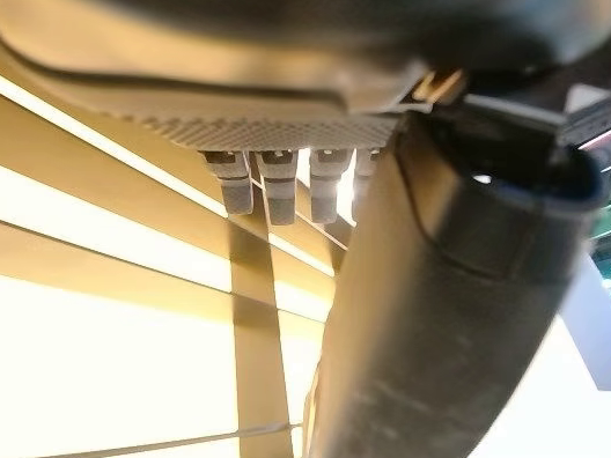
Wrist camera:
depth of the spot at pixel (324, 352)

88 mm

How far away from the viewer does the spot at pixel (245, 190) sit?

151 mm

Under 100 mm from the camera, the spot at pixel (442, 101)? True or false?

True

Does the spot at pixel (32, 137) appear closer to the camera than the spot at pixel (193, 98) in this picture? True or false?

False

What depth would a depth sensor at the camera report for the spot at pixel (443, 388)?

58 mm

